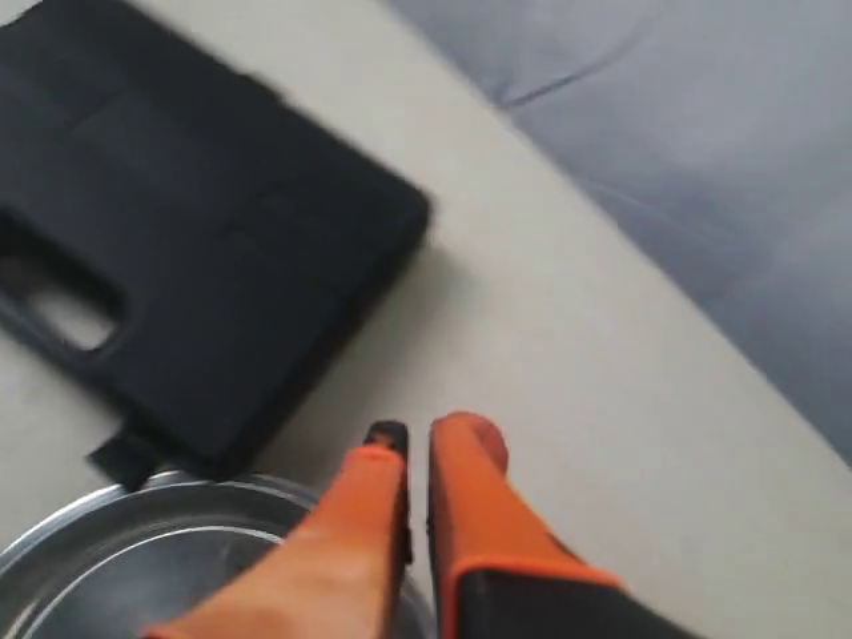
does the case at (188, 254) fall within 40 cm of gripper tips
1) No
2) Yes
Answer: 2
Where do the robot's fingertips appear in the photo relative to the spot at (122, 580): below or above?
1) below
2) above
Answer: 2
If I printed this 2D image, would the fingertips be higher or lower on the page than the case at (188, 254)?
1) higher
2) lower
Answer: 2
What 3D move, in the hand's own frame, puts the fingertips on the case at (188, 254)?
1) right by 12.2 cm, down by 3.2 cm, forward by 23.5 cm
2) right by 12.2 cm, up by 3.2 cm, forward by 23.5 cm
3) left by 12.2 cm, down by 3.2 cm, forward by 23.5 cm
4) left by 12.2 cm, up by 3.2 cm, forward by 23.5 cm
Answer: 3
